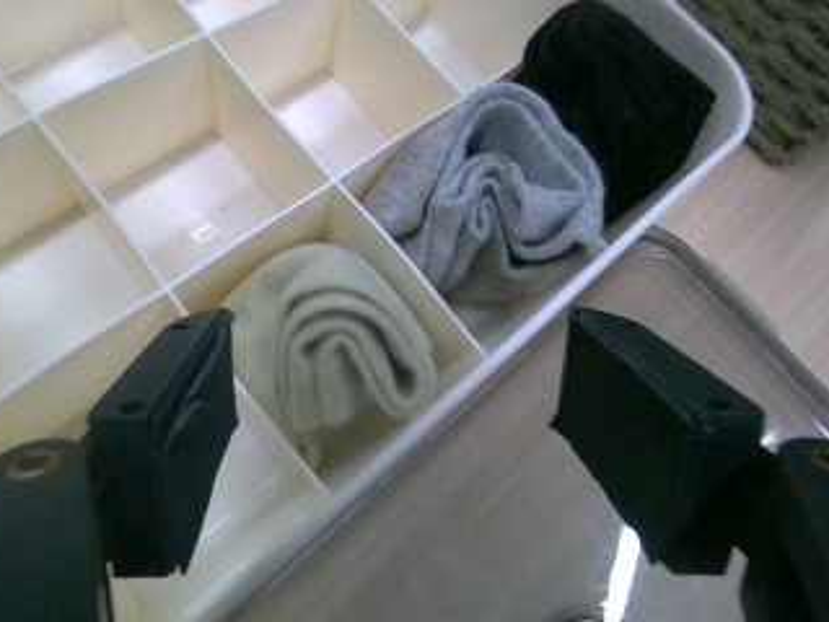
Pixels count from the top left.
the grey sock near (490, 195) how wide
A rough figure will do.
about 5 centimetres
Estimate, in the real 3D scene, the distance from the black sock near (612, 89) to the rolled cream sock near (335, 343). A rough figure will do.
about 12 centimetres
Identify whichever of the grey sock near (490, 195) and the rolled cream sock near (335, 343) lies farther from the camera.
the grey sock
